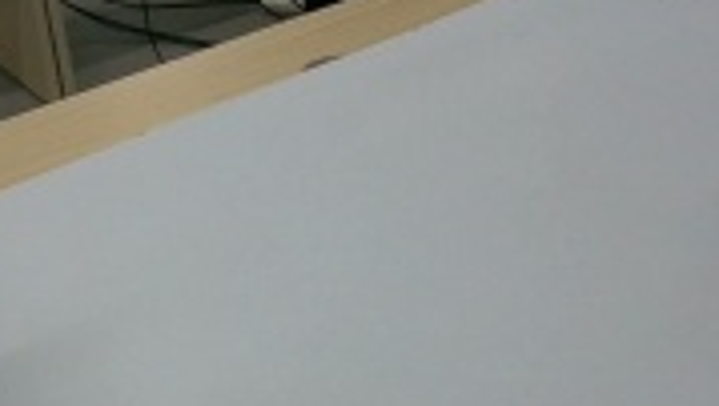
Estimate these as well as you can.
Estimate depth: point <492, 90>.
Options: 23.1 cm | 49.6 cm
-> 49.6 cm
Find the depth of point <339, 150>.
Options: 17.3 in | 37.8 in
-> 17.3 in
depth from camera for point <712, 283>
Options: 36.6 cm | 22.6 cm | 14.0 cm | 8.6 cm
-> 36.6 cm
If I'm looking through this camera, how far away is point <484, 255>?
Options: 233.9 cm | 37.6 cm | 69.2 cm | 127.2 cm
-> 37.6 cm
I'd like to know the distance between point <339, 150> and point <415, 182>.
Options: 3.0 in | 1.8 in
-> 1.8 in
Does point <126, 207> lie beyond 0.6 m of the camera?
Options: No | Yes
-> No
